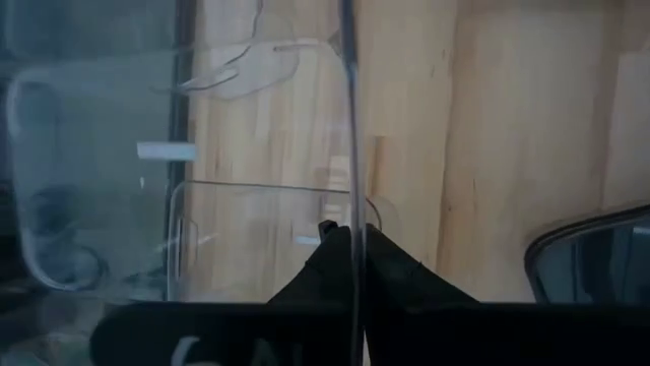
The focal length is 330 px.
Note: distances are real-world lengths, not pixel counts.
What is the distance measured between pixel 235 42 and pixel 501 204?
38.9cm

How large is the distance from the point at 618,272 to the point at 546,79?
7.40 inches

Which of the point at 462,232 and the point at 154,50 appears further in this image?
the point at 154,50

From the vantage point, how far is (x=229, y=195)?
47.3 centimetres

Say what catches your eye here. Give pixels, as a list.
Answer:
- clear basket [348, 203]

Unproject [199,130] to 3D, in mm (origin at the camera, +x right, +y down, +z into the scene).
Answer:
(-176, -76, 452)

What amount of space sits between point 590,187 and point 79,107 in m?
0.582

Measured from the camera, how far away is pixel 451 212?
0.354m

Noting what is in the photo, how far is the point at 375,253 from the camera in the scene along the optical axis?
3.28 inches

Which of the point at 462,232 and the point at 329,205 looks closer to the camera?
the point at 462,232

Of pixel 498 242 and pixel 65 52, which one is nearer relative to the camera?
pixel 498 242

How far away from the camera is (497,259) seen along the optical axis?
33.6cm

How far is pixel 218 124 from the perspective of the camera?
0.461 m

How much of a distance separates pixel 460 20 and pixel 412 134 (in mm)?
129

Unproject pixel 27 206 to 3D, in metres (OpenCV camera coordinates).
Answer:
(-0.369, 0.026, 0.401)

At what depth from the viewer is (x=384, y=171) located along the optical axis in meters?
0.385

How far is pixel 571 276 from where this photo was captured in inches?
11.95

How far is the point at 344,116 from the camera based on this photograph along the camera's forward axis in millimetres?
406
